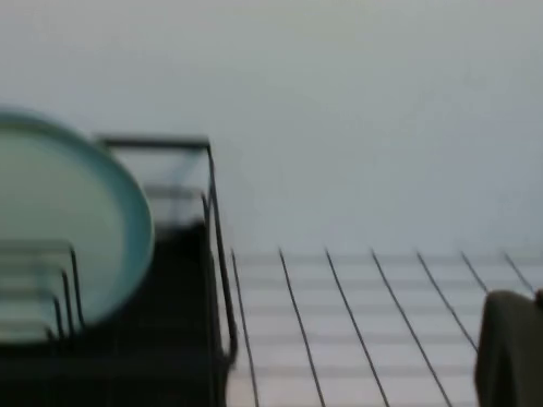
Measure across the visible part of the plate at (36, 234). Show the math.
Actual span: about 16.1 cm
Edges: (36, 116), (36, 342)
Span in pixels = 342 - 116 = 226 px
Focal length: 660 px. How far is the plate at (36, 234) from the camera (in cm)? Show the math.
Depth = focal length * actual span / span in pixels = 660 * 16.1 / 226 = 47.0 cm
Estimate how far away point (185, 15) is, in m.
0.524
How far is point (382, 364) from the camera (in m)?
0.513
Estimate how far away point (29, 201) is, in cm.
48.9
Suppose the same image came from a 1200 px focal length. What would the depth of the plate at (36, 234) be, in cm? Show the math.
Depth = focal length * actual span / span in pixels = 1200 * 16.1 / 226 = 85.5 cm
